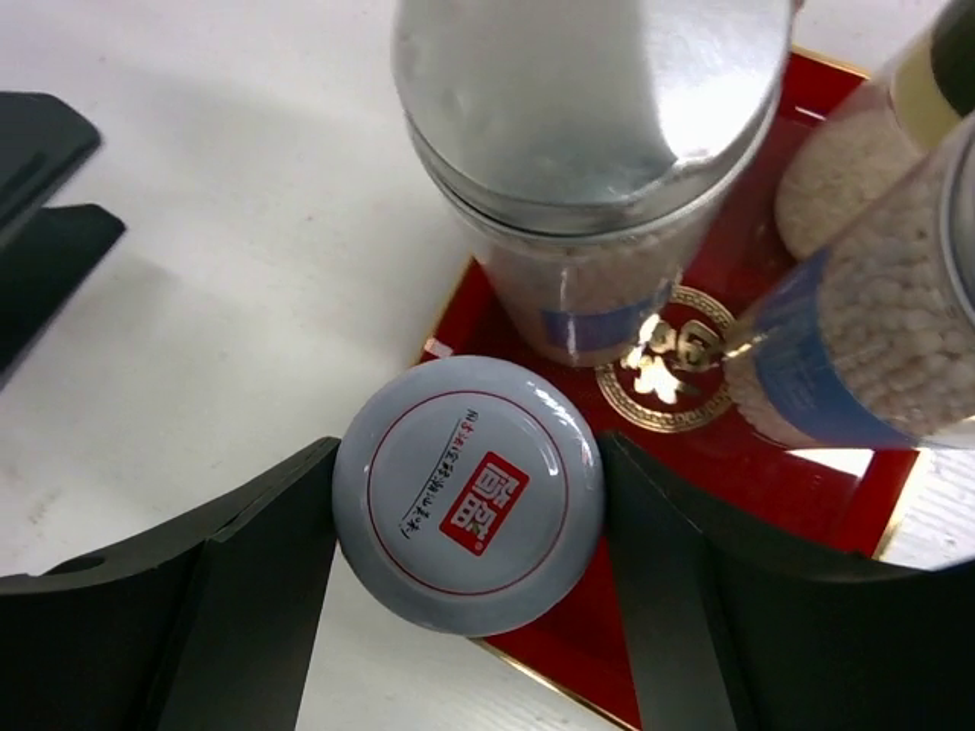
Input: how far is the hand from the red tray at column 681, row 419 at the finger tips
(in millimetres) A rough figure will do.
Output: It measures 104 millimetres.
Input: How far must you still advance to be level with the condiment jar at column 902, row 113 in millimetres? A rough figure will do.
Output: Still 59 millimetres.
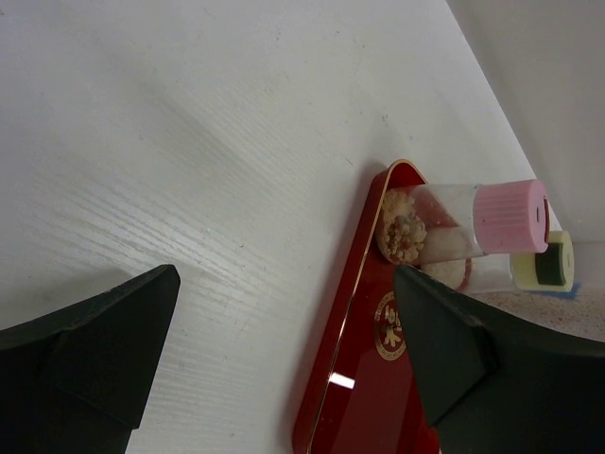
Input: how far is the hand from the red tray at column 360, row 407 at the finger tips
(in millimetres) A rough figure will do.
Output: It measures 174 millimetres.
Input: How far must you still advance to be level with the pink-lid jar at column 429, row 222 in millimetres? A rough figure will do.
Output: Still 96 millimetres.
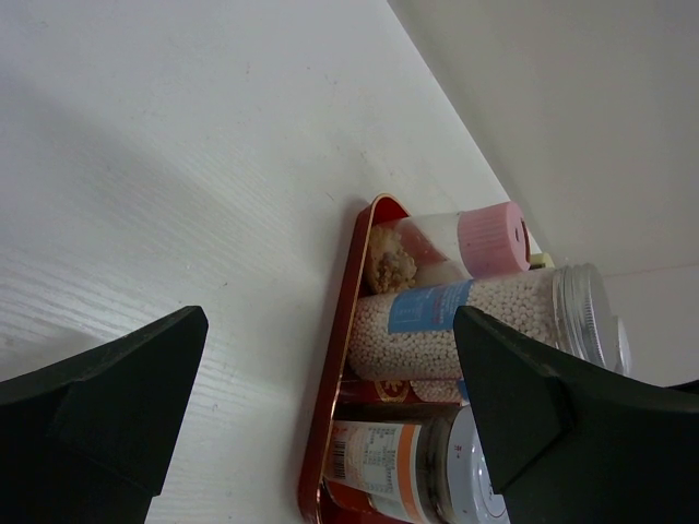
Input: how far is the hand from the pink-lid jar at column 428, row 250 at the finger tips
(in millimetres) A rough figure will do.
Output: It measures 167 millimetres.
